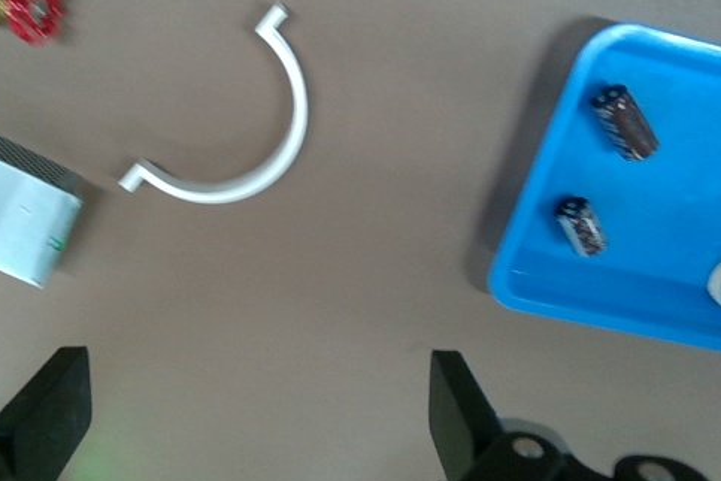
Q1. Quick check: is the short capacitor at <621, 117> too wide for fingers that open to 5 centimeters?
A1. no

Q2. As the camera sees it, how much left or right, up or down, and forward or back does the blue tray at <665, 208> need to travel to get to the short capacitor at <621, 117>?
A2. 7.6 centimeters left / 7.8 centimeters up / 6.3 centimeters back

